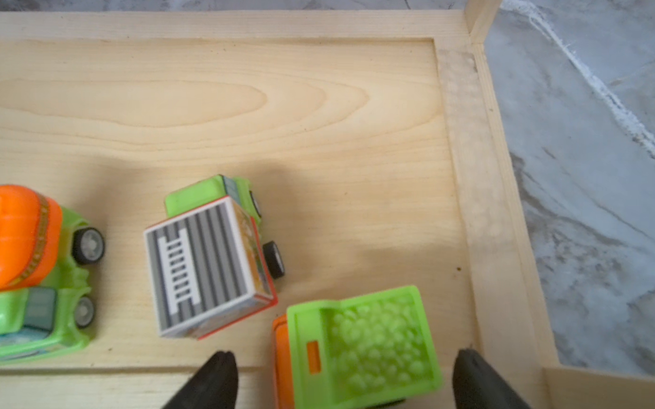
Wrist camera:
Query: In terms of distance from the camera, does the point at [198, 106] exceed the grey box truck at [209, 261]?
Result: Yes
Query: In terms of distance from the camera, does the point at [302, 14] exceed the green-and-orange dump truck at [356, 356]?
Result: Yes
Query: In terms of distance from the camera, does the point at [315, 107] exceed the orange-drum mixer truck at [8, 267]?
Result: Yes
Query: I'd like to know the distance between the orange-drum mixer truck at [8, 267] and the grey box truck at [209, 261].
Result: 5.7 cm
Query: Find the depth of the point at [585, 398].
Result: 9.2 cm
